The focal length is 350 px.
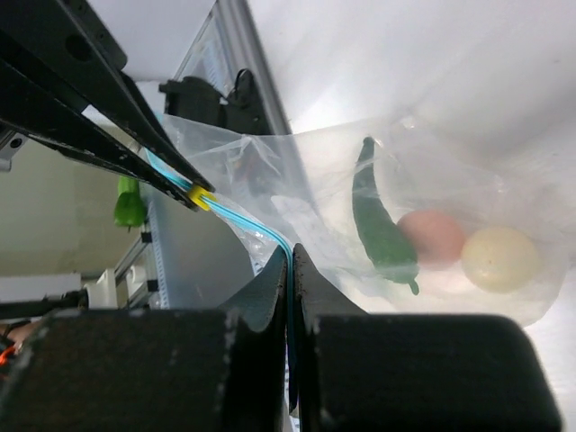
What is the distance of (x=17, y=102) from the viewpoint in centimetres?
13.1

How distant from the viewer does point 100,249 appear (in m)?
1.961

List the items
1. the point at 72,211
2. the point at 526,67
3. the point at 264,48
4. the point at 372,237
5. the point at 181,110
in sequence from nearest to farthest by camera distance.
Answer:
the point at 526,67 < the point at 372,237 < the point at 181,110 < the point at 264,48 < the point at 72,211

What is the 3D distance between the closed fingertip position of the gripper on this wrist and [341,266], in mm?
252

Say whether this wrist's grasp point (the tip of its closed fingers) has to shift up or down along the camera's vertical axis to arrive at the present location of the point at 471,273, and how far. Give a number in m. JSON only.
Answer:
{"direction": "down", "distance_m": 0.029}

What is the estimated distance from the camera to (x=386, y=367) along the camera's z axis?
0.031 metres

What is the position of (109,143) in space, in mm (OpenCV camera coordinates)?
(-81, -33, 154)

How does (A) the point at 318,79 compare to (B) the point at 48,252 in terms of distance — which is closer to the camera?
(A) the point at 318,79

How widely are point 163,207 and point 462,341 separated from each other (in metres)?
0.872

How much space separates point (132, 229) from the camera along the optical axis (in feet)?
3.265

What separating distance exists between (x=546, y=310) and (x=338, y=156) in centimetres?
25.1

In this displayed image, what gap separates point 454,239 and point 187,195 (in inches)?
9.17

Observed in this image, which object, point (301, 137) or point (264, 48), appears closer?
point (301, 137)

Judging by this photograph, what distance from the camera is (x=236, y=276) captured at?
1.888ft

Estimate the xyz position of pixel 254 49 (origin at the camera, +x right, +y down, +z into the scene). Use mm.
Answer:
(-60, -267, 551)

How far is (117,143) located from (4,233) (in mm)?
1928

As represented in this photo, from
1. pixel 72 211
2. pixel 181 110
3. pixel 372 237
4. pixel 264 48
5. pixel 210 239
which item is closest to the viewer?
pixel 372 237

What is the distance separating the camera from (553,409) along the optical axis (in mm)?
29

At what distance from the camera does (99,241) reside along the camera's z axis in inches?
75.31

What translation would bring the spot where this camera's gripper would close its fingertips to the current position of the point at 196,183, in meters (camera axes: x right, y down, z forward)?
(-0.050, -0.036, 0.039)

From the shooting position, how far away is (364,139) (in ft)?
1.272

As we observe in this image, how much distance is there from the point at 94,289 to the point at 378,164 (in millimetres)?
932

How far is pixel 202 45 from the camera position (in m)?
0.695

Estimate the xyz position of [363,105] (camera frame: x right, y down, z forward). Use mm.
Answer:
(79, -126, 392)

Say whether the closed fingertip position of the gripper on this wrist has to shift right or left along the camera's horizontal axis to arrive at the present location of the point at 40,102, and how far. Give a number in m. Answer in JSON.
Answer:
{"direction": "left", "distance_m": 0.096}

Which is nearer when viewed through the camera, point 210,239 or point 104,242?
point 210,239

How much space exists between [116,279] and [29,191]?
84.7 cm
